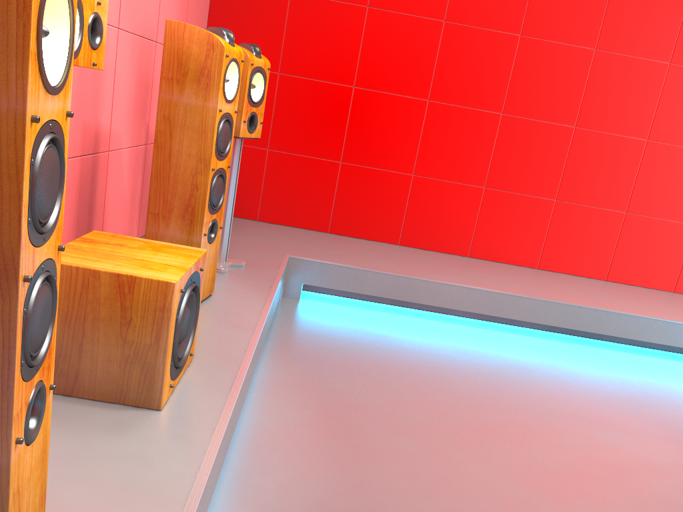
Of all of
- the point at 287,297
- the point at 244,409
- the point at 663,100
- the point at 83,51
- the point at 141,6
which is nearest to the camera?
the point at 83,51

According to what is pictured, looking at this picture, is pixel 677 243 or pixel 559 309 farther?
pixel 677 243

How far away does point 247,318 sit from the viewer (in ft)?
7.57

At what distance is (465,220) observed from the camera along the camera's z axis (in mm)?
4103

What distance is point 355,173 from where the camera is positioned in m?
4.03

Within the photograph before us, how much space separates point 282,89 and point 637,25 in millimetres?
2324

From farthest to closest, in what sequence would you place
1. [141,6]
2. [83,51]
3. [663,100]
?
[663,100] → [141,6] → [83,51]

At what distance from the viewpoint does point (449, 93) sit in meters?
3.90

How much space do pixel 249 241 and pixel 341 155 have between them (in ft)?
3.13

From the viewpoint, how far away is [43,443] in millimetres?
1023

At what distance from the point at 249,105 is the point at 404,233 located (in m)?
1.77

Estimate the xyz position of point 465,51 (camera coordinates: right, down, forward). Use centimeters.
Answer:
(80, -133, 384)

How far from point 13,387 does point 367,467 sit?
51.8 inches

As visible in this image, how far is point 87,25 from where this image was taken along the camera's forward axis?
160 centimetres

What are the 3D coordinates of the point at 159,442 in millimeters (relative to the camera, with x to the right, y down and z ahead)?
(-438, 449, 1425)

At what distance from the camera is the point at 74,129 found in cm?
215

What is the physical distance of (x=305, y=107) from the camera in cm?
393

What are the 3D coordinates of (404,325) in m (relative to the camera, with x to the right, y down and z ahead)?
(0.35, 0.39, 3.30)

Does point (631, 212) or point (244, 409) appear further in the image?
point (631, 212)

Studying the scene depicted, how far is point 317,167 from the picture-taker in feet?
13.2

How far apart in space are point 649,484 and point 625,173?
8.19ft

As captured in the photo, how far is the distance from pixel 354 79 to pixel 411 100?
1.31ft

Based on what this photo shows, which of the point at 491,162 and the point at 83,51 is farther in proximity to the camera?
the point at 491,162
